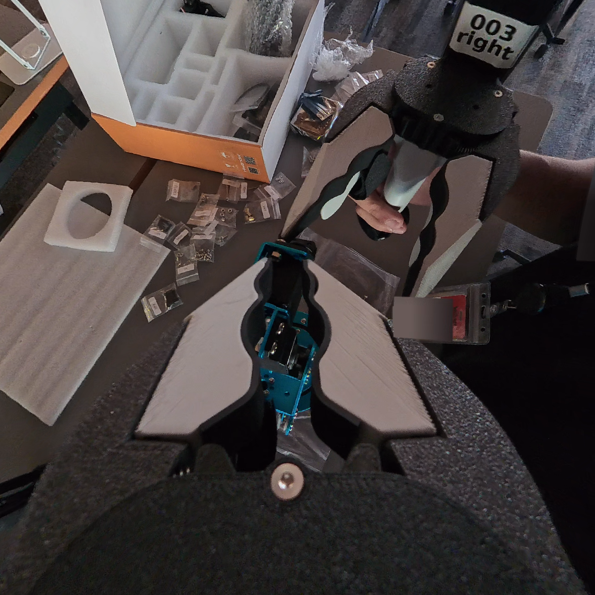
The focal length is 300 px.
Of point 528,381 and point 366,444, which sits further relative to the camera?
point 528,381

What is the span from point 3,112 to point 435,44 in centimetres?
226.8

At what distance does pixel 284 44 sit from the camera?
479mm

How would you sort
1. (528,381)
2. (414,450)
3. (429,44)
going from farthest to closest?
1. (429,44)
2. (528,381)
3. (414,450)

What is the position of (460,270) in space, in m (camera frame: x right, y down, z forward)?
(0.243, -0.040, 0.447)

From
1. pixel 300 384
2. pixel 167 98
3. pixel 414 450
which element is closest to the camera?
pixel 414 450

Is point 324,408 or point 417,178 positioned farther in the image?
point 417,178

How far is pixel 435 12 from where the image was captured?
1.910 metres

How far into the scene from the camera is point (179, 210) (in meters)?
0.497

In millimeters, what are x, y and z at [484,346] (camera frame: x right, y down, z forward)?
(224, 59, 361)

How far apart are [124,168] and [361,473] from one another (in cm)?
62.9

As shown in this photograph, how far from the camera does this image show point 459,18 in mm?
162

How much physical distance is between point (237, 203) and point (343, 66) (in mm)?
311

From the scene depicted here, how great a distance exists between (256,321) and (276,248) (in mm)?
63

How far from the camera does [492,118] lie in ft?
0.563

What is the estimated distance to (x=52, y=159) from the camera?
1559 mm

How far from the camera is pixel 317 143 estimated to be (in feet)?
1.664

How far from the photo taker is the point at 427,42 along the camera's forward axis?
6.090 feet

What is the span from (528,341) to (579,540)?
15.6cm

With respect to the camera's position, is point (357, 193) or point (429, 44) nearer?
point (357, 193)

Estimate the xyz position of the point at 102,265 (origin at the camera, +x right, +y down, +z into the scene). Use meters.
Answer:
(-0.322, -0.053, 0.479)

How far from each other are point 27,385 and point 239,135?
521mm

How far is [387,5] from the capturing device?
1959 mm
